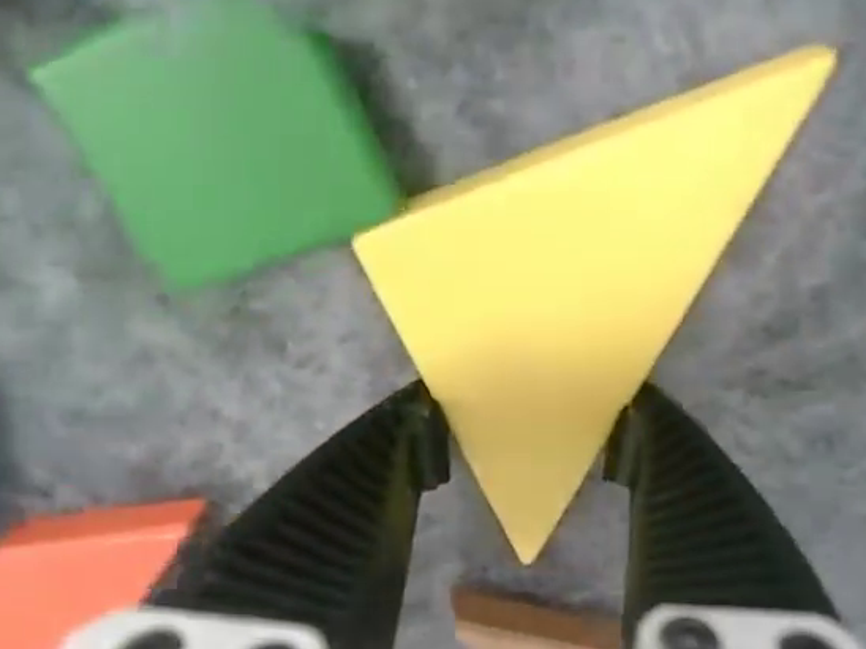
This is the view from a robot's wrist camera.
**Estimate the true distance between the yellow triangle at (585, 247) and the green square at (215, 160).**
5.2 cm

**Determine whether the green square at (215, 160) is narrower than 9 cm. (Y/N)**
Y

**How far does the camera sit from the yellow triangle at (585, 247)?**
10.3 cm

